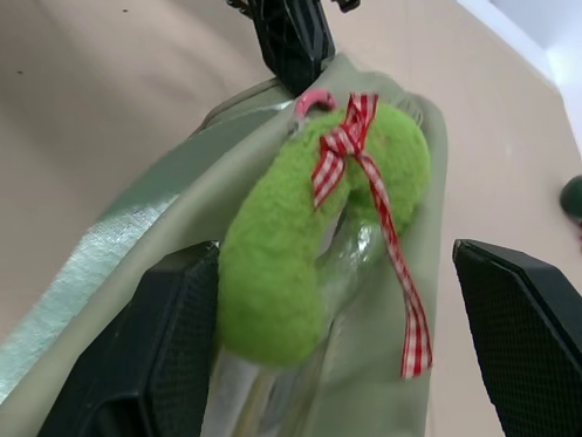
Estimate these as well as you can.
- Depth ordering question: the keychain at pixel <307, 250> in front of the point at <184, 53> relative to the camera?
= Yes.
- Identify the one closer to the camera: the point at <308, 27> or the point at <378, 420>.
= point at <378, 420>
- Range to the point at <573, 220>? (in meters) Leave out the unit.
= 0.585
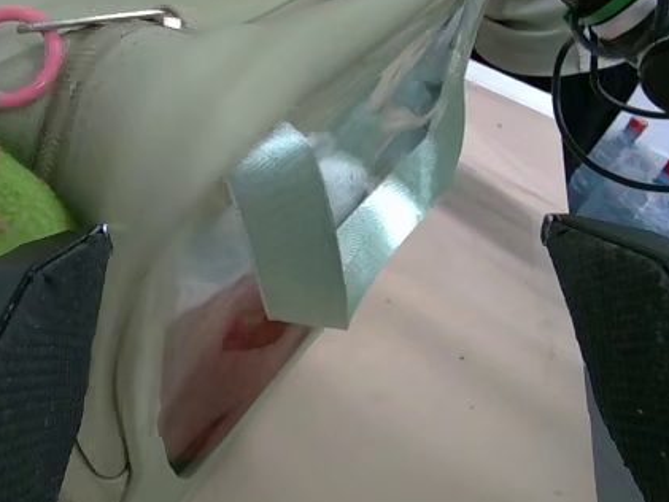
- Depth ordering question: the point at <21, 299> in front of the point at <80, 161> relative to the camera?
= Yes.
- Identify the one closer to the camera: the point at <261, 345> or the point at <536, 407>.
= point at <261, 345>
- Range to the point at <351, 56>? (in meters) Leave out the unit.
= 0.163
